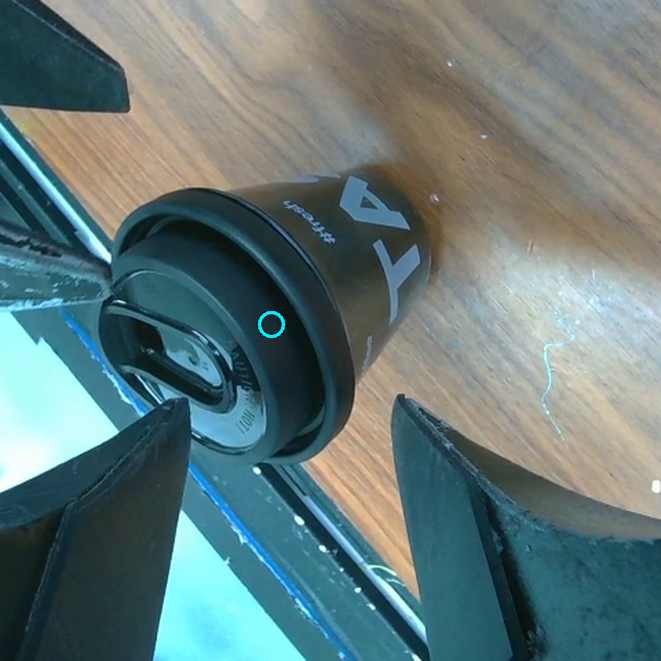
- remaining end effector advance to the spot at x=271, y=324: 0.8 centimeters
